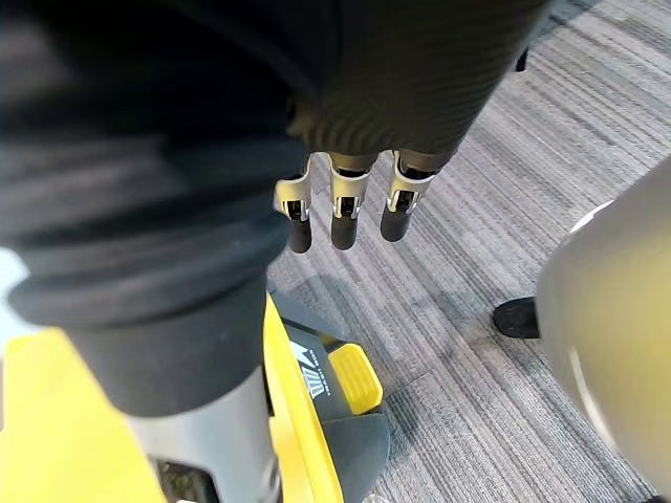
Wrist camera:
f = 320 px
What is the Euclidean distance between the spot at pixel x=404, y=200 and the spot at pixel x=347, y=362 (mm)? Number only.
477

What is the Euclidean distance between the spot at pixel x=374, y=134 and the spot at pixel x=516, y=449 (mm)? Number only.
598

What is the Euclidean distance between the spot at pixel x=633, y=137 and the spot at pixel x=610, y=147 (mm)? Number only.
39

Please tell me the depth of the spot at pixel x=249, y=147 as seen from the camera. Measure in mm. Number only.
51

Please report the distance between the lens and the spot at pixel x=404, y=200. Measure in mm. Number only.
154

